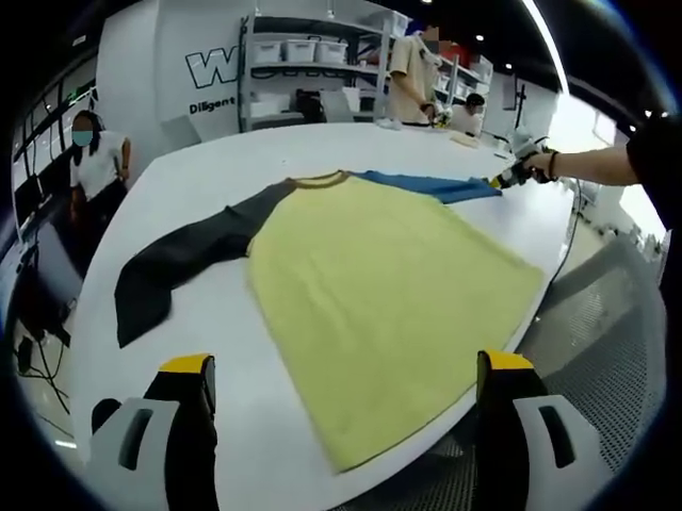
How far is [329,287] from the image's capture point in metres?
0.233

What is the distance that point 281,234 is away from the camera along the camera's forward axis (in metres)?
0.293

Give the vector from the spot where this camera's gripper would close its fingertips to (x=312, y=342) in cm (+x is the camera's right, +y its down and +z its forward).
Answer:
(-2.7, 2.4, 6.1)

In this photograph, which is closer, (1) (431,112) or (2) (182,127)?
(1) (431,112)

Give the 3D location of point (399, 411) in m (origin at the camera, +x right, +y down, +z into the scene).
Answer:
(0.040, 0.120, 0.141)

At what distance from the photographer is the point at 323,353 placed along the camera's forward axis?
6.99 inches

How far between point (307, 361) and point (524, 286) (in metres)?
0.300

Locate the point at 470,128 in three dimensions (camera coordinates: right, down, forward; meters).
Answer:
(1.221, -1.259, 1.729)

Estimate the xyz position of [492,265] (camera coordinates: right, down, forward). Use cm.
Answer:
(21.1, 1.4, 27.8)

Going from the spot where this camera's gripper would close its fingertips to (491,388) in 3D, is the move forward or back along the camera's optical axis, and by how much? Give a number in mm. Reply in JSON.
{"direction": "back", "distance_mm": 58}

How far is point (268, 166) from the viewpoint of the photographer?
50.0 centimetres

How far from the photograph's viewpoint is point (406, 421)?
13.5 cm

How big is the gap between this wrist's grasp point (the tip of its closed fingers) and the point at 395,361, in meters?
0.078

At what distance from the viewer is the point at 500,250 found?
30.4 cm

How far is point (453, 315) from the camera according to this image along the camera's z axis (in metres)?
0.213

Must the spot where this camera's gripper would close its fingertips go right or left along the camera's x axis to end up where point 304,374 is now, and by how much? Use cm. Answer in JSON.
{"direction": "left", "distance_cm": 3.2}

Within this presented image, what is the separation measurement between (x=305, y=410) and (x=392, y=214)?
30.0cm

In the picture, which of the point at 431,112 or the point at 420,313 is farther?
the point at 431,112

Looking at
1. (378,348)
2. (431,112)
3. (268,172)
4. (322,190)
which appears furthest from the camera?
(431,112)

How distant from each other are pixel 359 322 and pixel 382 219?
183mm

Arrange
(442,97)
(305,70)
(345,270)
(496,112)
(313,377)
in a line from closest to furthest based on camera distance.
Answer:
1. (313,377)
2. (345,270)
3. (305,70)
4. (442,97)
5. (496,112)

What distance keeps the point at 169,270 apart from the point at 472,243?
16.71 inches

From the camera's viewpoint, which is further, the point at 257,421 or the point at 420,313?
the point at 420,313

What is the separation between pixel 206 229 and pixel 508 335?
0.417 metres

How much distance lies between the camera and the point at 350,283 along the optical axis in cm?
23.9

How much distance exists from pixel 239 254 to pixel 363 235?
165 millimetres

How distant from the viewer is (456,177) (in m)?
0.556
